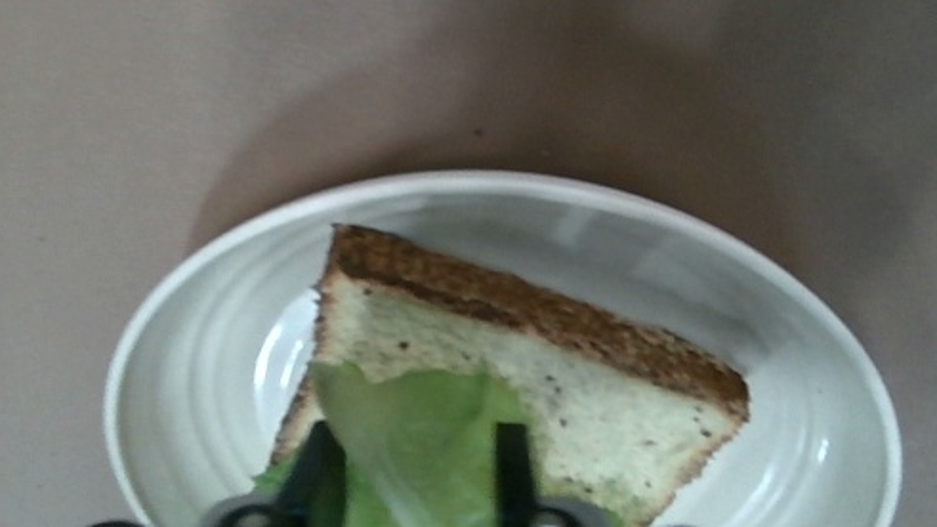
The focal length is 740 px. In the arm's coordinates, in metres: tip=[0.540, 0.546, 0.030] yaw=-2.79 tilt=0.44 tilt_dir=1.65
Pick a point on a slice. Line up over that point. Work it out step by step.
Slice: at (630, 405)
Where the gripper would land: (423, 466)
Error right in the picture ~ 0.047 m
Error up in the picture ~ 0.000 m
Picture right, in the arm's axes = (cos(yaw), sin(yaw)) = (cos(-2.79), sin(-2.79)) = (-0.939, -0.344)
Picture up, in the arm's axes = (-sin(yaw), cos(yaw)) = (0.344, -0.939)
Move = error right * picture right + error up * picture up = 0.047 * (-0.939, -0.344) + 0.000 * (0.344, -0.939) = (-0.044, -0.016) m
Target = tip + move = (0.540, 0.546) + (-0.044, -0.016) = (0.496, 0.530) m
Distance to move = sqrt((-0.044)**2 + (-0.016)**2) = 0.047 m
Already lined up (within 0.02 m)? 0.047 >= 0.02, so no
